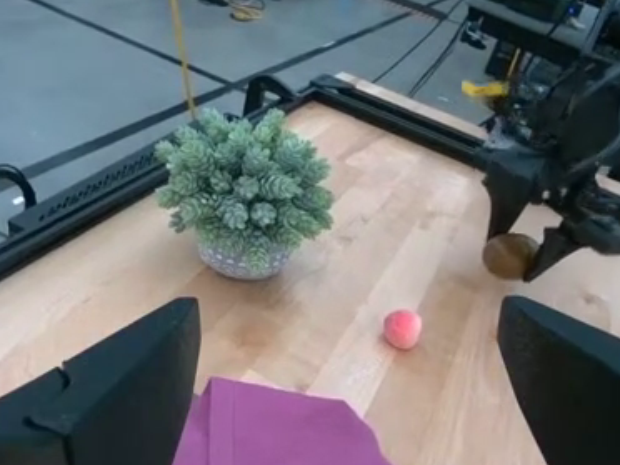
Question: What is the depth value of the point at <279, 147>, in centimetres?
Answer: 45.3 centimetres

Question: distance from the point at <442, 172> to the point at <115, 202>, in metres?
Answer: 0.458 metres

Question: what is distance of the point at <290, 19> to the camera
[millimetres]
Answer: 4155 millimetres

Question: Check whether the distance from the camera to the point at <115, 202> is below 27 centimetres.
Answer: No

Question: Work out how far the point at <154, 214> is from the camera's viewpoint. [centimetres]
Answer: 55.0 centimetres

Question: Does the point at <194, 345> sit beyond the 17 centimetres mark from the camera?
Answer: No

